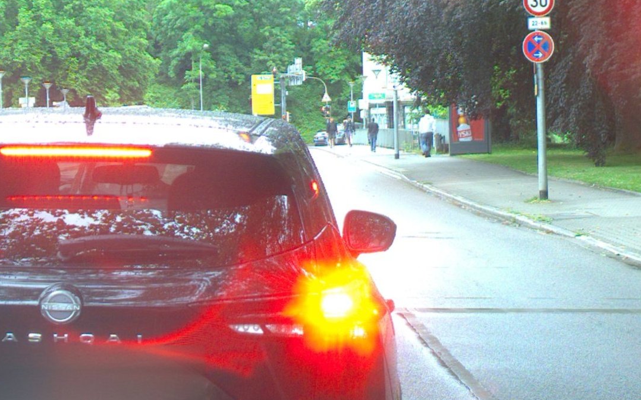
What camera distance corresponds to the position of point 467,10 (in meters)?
51.1

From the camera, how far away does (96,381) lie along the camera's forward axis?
16.9 feet

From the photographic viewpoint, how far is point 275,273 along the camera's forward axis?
5.24m

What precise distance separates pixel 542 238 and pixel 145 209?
24.1 metres

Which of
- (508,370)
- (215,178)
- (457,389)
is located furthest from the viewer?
(508,370)

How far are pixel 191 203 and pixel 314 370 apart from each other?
1.75 feet

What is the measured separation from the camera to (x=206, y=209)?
5.19 metres

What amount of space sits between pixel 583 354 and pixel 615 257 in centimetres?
1010

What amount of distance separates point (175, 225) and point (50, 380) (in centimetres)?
50

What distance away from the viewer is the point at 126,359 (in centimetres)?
513

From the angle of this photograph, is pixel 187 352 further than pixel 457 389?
No

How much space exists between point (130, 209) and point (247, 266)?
34 cm

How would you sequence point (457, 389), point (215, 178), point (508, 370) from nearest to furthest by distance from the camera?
1. point (215, 178)
2. point (457, 389)
3. point (508, 370)

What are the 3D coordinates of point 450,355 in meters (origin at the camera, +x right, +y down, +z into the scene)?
(0.90, 1.07, 14.16)

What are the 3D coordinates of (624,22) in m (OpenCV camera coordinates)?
(7.87, -4.56, 53.02)

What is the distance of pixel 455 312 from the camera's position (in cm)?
1759

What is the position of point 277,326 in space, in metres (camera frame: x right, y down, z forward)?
(-0.11, 0.32, 5.15)

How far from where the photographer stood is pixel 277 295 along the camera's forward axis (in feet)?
16.9

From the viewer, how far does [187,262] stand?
5.15 metres

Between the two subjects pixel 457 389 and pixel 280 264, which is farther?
pixel 457 389

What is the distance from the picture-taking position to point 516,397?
39.8 ft

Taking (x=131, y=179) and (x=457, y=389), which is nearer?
(x=131, y=179)

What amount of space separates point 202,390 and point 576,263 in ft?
62.5
